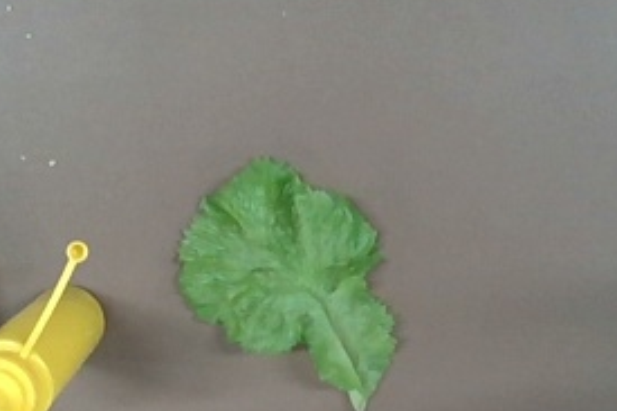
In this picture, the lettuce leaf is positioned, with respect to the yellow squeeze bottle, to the right.
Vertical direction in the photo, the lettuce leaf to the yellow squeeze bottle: down.
